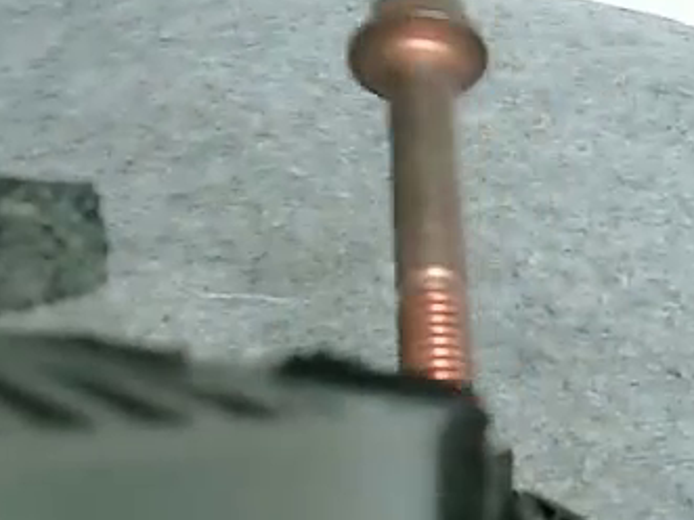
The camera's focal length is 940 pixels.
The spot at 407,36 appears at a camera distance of 5.1 inches.
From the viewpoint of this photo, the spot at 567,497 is 8.6 inches away.
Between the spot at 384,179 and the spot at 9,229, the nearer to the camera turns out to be the spot at 9,229.
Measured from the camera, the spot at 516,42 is 15.7 inches away.
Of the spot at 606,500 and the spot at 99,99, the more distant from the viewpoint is the spot at 99,99.
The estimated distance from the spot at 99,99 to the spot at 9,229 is 10.8 inches.
